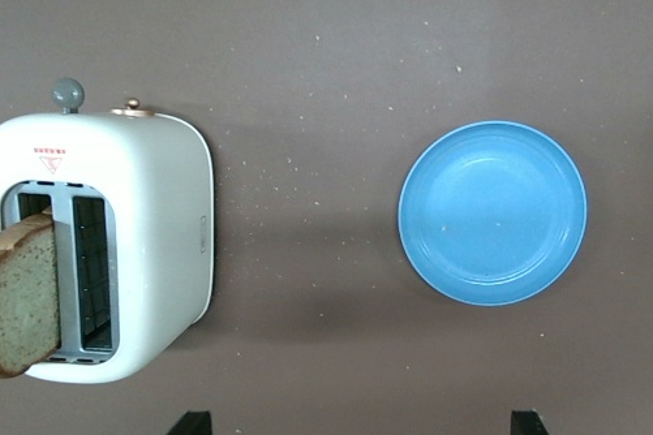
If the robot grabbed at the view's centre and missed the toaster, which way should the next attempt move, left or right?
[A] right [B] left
B
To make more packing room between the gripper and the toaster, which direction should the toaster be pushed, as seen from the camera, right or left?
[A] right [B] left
B
